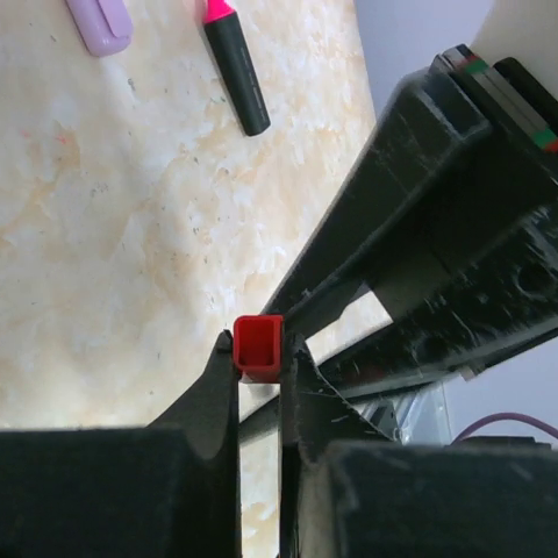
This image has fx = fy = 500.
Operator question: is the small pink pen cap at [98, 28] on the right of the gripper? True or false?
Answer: False
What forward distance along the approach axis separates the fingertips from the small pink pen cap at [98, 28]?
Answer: 0.144 m
